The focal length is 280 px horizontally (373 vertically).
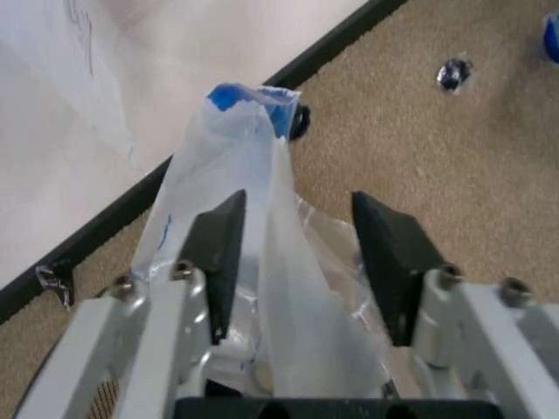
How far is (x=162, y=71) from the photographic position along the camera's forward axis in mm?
327

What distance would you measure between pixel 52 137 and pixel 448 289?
37.2 centimetres

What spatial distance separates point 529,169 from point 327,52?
0.342 meters

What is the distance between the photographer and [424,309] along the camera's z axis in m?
0.090

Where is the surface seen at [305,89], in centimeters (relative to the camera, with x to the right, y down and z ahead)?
(4.9, -16.3, 49.4)

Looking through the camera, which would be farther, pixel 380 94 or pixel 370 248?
pixel 380 94

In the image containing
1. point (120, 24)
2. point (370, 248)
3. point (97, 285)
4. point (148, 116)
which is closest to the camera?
point (370, 248)

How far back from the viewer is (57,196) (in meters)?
0.356

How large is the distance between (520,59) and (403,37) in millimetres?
189

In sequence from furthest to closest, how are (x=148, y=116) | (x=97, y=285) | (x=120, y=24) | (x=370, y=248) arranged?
(x=97, y=285)
(x=148, y=116)
(x=120, y=24)
(x=370, y=248)

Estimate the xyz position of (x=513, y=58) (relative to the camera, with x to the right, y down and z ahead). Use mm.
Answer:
(399, -197, 474)

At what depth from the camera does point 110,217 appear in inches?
16.90

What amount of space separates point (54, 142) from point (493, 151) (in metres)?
0.600

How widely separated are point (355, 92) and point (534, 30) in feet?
1.036

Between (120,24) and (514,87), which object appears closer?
(120,24)

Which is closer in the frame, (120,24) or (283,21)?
(120,24)

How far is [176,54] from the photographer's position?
325 millimetres

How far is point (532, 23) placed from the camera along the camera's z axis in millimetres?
486

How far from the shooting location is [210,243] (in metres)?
0.102

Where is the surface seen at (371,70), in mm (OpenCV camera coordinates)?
(166, -189, 495)

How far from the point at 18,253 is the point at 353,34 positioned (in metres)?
0.566

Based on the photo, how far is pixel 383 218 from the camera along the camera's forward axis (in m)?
0.112

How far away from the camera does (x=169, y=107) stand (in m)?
0.369
